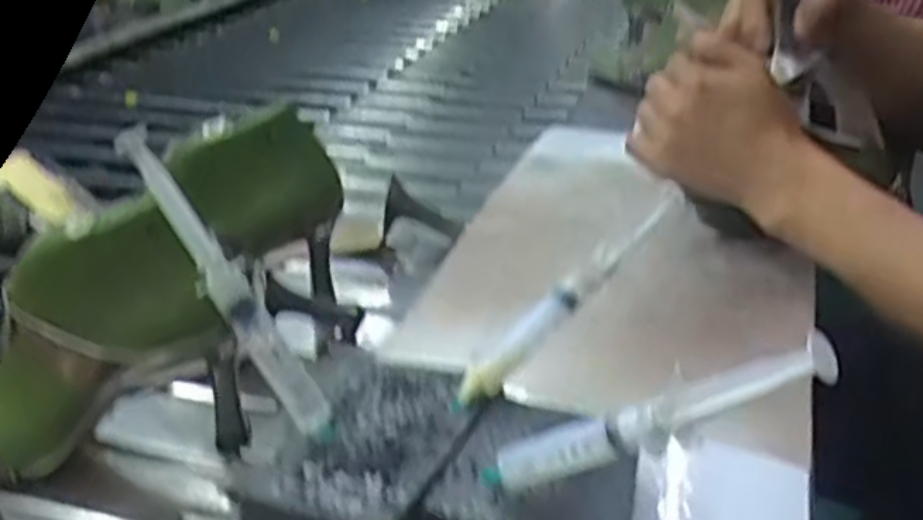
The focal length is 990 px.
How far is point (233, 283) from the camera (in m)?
0.443
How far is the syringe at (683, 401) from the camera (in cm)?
38.0
